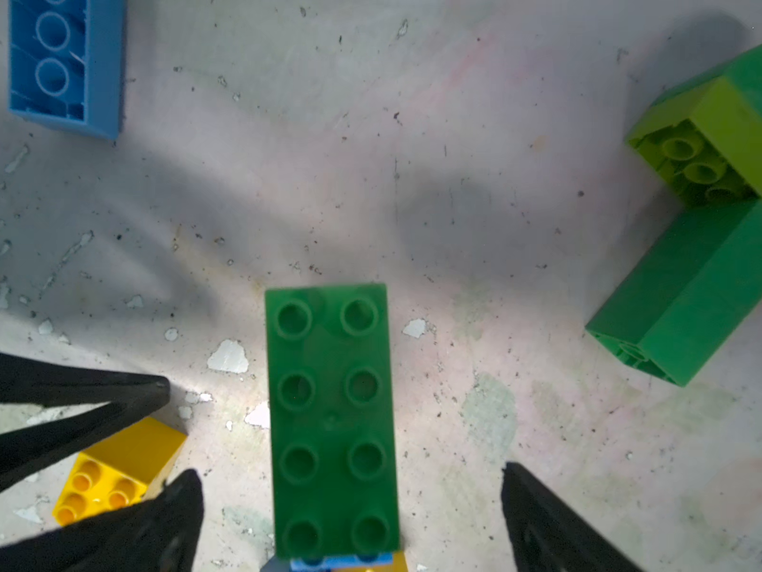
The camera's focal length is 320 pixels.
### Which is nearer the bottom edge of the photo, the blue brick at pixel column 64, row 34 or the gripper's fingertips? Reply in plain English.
The gripper's fingertips are closer to the bottom edge than the blue brick at pixel column 64, row 34.

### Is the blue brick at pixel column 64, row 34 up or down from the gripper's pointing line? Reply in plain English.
For pointing at the blue brick at pixel column 64, row 34, the required vertical shift in the gripper's own frame is up.

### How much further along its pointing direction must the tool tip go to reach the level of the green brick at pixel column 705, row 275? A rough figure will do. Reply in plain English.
The remaining forward travel before the fingers are even with the green brick at pixel column 705, row 275 is 7 cm.

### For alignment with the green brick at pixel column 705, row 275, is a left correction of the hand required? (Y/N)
N.

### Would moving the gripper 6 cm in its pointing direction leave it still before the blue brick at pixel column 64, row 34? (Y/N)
Y.

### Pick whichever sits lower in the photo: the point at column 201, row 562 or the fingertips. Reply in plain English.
The point at column 201, row 562 is lower in the photo.

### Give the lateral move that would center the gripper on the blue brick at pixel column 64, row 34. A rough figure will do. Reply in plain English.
The left/right displacement of the blue brick at pixel column 64, row 34 relative to the tool tip is 12 cm left.

